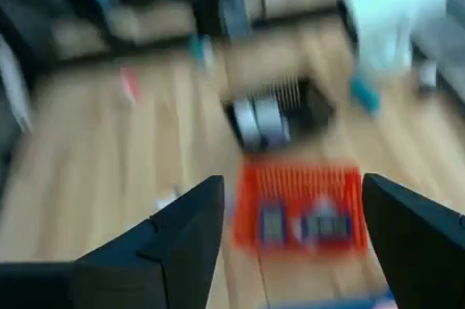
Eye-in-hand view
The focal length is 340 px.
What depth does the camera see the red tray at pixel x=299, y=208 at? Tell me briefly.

Depth: 460 millimetres.

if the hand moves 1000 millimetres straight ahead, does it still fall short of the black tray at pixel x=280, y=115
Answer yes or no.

no

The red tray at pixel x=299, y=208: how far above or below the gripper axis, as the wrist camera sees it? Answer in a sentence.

Jog 200 millimetres down.

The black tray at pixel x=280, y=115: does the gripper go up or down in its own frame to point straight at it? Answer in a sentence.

It's down.

